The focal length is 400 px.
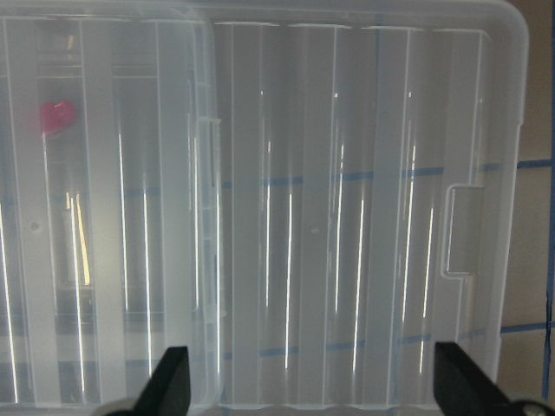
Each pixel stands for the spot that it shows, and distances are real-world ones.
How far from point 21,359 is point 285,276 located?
0.832 feet

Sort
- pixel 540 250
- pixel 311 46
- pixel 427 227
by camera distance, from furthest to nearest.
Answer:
pixel 540 250 > pixel 427 227 > pixel 311 46

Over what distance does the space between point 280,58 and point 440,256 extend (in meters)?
0.222

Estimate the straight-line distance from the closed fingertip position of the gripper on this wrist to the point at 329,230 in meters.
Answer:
0.202

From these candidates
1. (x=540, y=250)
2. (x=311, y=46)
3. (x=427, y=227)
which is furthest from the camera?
(x=540, y=250)

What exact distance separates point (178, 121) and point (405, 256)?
230mm

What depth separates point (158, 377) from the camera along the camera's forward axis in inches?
4.82

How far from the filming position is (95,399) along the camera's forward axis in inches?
14.69

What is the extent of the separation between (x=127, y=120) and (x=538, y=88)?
0.519 metres

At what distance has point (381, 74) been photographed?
0.337 m

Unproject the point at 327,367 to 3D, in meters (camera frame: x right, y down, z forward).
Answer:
(0.044, 0.147, 0.374)

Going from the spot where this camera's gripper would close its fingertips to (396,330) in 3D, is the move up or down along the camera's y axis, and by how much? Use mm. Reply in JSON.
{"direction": "down", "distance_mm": 55}

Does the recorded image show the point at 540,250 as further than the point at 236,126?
Yes

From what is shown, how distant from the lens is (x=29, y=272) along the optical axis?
1.161ft

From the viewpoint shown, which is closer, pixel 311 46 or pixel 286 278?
pixel 311 46

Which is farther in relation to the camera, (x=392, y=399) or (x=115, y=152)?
(x=392, y=399)

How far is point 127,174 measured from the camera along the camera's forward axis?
34.4 centimetres

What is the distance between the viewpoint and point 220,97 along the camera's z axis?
33.7 cm

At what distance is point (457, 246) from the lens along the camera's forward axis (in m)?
0.362

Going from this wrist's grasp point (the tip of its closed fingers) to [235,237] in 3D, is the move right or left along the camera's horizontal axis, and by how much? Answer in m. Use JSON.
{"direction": "left", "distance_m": 0.050}

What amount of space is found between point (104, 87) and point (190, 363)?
255mm

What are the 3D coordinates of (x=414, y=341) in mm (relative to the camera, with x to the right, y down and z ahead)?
(124, 124, 373)

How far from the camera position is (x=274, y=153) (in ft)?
1.130

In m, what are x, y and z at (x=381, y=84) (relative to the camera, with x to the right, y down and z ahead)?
(0.086, -0.104, 0.338)

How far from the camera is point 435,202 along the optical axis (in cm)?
35.5

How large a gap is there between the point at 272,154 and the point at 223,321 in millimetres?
157

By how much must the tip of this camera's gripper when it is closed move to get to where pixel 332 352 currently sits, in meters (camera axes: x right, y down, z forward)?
(0.037, 0.075, 0.212)
